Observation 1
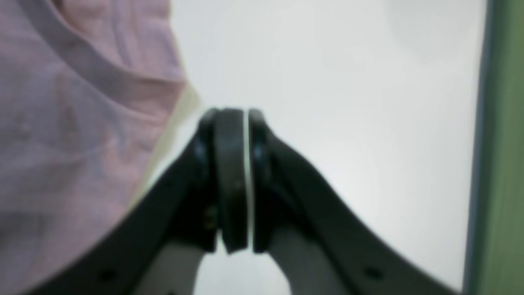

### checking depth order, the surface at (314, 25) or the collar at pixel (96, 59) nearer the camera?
The collar at pixel (96, 59), by the look of it.

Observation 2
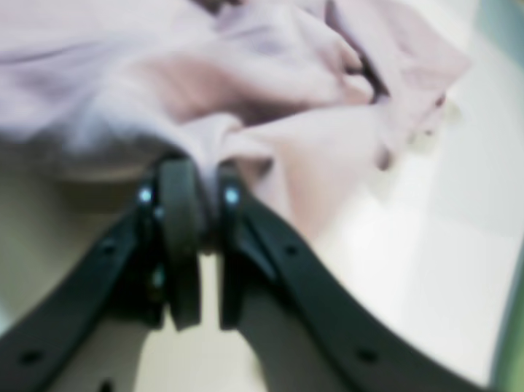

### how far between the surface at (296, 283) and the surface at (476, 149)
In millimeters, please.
Approximately 410 mm.

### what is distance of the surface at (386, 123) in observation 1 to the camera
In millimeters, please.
The surface at (386, 123) in observation 1 sits about 233 mm away.

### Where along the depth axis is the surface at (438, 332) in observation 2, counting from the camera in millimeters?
It's 322 mm away.

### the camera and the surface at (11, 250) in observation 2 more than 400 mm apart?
no

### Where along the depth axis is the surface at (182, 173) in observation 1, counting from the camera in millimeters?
88 mm or so.

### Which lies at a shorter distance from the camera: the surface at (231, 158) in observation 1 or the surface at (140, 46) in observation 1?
The surface at (231, 158) in observation 1 is closer.

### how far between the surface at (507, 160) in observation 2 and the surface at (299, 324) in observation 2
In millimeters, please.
About 451 mm, straight-line.

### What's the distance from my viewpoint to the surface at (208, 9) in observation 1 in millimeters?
The depth is 197 mm.

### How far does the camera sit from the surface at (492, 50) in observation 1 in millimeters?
I'd estimate 263 mm.

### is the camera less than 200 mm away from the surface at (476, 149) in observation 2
no

